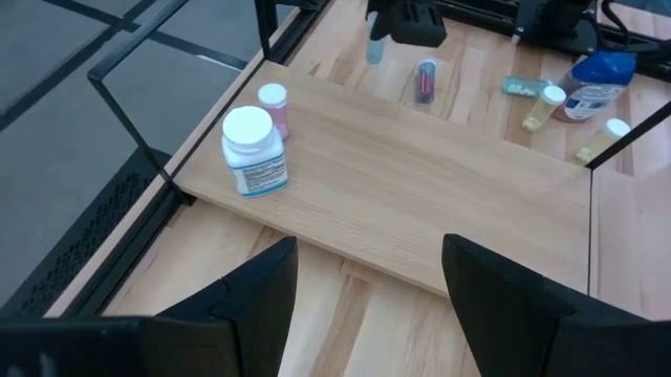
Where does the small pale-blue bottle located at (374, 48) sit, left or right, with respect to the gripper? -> Right.
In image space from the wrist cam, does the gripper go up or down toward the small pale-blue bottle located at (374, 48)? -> Up.
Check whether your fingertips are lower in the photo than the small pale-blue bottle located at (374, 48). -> Yes.
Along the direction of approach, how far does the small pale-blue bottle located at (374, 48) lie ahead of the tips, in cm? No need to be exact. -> 41 centimeters.
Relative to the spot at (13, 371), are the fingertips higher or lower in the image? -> Higher.
